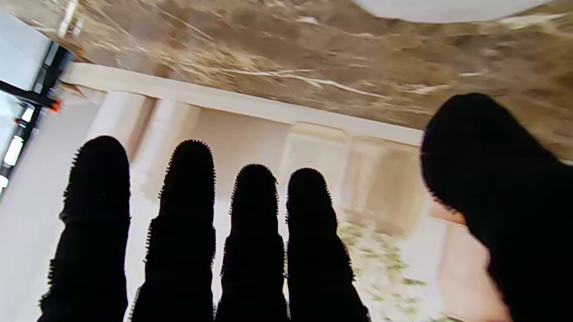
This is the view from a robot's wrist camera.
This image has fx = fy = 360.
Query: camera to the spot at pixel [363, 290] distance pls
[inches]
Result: ~15.5in
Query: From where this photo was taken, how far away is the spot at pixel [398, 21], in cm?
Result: ~19.0cm
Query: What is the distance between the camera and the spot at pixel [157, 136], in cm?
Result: ~52.7cm
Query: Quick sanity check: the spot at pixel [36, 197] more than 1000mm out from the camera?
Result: No
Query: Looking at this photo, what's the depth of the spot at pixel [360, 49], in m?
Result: ~0.230m
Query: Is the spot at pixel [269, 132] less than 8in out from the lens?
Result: No
